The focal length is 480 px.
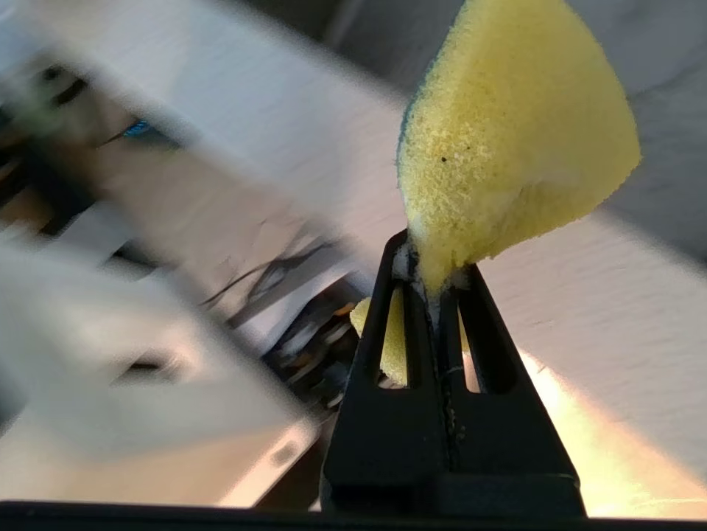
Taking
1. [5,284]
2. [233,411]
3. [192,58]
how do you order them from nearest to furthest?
[5,284] < [233,411] < [192,58]

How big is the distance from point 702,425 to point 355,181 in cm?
26.4

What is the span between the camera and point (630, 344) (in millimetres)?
273

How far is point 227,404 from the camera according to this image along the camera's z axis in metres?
0.334

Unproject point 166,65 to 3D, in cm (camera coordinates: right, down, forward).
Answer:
(-15.4, -16.4, 39.4)

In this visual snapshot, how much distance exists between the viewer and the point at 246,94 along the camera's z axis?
0.367 metres

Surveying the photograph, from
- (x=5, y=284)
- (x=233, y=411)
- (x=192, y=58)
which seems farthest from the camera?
(x=192, y=58)

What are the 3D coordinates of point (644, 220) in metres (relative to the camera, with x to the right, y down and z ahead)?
(0.281, -0.044, 0.438)

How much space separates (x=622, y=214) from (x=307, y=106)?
31.9cm

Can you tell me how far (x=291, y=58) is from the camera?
0.355m

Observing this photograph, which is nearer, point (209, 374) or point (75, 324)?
point (75, 324)

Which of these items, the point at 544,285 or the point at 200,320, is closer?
the point at 544,285

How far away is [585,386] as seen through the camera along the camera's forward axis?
28.3 centimetres

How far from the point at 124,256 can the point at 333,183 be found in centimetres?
22.7

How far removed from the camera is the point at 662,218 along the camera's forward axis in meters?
0.431

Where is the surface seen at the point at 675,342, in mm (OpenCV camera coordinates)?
(189, 45, 264)

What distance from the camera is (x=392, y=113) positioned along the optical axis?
0.328m

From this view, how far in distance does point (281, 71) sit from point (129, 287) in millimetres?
206

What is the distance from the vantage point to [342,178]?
13.45 inches

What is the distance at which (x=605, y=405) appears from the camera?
0.279m

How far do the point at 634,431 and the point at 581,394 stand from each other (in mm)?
36

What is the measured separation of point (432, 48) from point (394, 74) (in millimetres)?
49

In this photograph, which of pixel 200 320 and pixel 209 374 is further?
pixel 200 320
